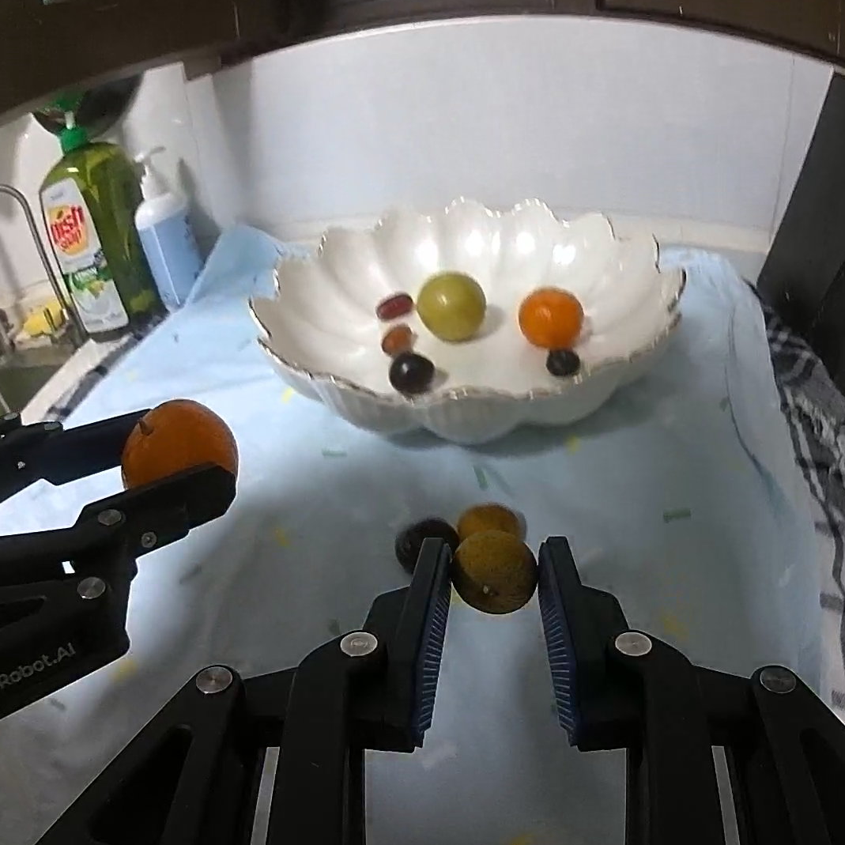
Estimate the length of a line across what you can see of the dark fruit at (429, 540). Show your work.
True size ≈ 2.8 cm
Edges: (396, 557), (453, 528)
Size in pixels = sqrt((453 - 396)^2 + (557 - 528)^2) = 64 px
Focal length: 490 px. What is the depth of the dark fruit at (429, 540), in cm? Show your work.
Depth = focal length * true size / size in pixels = 490 * 2.8 / 64 = 21.4 cm
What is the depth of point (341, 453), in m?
0.27
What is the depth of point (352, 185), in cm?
41.4
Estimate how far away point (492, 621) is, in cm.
18.9
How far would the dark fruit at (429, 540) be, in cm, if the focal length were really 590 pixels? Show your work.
Depth = focal length * true size / size in pixels = 590 * 2.8 / 64 = 25.8 cm
